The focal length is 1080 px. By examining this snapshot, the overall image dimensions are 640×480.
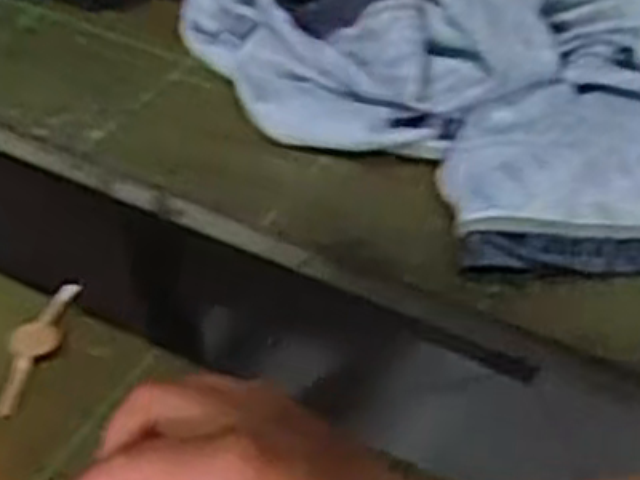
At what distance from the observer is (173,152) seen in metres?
0.530

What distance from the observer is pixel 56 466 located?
377 mm

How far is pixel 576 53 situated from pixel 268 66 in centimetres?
14.6

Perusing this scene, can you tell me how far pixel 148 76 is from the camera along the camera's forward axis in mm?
580

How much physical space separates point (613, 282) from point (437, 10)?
152mm

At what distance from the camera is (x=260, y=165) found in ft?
1.705

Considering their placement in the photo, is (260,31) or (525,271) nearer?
(525,271)

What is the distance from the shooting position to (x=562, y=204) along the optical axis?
1.580 ft

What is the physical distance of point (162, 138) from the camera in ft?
1.770

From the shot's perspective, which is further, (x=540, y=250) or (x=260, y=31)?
(x=260, y=31)

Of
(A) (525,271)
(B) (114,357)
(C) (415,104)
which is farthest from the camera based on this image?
(C) (415,104)

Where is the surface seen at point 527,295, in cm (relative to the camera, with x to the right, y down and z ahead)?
(8.6, 2.4, 46.9)

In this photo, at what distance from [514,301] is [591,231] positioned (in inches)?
1.88

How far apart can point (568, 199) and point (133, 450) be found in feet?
0.771

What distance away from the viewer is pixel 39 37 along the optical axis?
59.9 cm

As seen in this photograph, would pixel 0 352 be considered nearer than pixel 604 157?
Yes

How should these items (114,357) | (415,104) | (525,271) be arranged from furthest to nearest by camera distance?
(415,104) → (525,271) → (114,357)

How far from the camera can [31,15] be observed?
616 millimetres

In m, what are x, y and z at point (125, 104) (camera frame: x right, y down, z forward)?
(-0.101, -0.070, 0.557)

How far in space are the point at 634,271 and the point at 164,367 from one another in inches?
8.22

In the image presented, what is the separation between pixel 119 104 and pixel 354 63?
0.122 meters

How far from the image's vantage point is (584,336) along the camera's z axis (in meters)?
0.467

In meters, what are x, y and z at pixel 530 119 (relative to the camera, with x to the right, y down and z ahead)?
(0.092, -0.053, 0.500)
